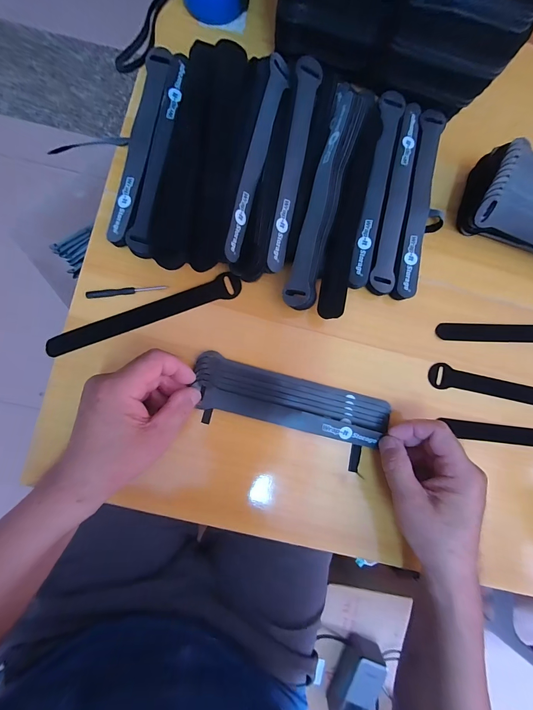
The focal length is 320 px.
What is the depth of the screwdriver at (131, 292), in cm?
31.8
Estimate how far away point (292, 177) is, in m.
0.299
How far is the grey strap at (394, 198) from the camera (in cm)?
32.6
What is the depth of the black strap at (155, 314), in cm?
32.1
